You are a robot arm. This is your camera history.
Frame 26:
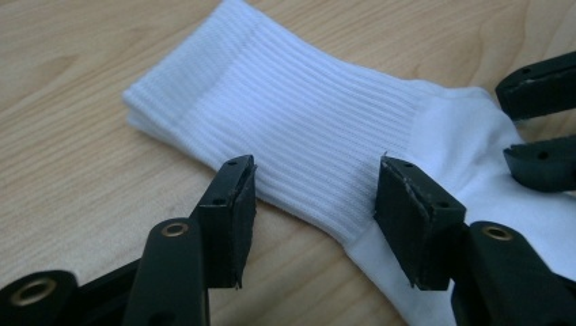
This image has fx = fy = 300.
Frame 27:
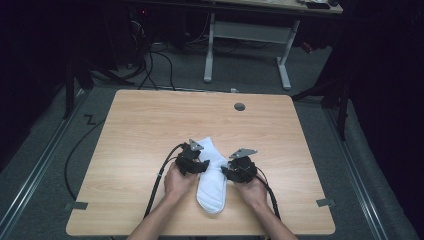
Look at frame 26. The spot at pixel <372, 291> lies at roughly 98 mm from the camera.
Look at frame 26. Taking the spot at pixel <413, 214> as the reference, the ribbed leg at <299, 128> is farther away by 32 mm.
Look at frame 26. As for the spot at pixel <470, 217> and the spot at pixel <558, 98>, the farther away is the spot at pixel <558, 98>.
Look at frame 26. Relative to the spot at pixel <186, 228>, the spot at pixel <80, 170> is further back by 45 mm.
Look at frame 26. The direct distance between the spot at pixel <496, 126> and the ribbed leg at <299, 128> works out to 70 mm.
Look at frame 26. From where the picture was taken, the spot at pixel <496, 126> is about 104 mm away.
